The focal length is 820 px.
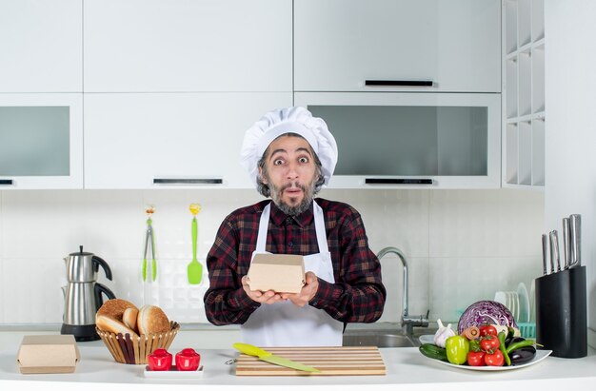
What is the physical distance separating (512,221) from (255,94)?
1.21m

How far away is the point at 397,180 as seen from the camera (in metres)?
2.92

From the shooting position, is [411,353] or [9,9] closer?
[411,353]

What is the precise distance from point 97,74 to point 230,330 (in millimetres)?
1072

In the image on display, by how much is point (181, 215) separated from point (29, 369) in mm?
1598

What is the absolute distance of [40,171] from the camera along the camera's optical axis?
290 cm

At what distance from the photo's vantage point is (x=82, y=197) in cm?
328

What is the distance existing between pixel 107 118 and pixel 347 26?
2.97 feet

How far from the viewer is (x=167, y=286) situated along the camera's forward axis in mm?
3287

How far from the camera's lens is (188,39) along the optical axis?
9.43 feet

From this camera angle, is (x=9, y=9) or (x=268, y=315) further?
(x=9, y=9)

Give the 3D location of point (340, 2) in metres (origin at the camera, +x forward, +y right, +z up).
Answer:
(2.89, 0.15, 0.68)

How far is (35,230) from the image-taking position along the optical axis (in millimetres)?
3277

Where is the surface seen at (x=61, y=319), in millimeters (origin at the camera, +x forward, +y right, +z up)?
(3283, -950, -497)

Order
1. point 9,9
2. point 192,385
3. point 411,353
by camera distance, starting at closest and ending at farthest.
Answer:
point 192,385
point 411,353
point 9,9

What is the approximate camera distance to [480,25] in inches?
115

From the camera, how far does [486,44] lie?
2.93m

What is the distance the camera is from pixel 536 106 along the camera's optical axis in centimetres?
264

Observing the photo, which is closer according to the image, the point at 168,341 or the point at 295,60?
the point at 168,341

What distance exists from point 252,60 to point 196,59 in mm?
197

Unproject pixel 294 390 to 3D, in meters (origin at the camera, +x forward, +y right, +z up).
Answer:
(1.62, -0.01, -0.39)

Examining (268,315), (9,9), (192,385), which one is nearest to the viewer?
(192,385)

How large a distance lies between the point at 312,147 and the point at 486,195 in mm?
1313
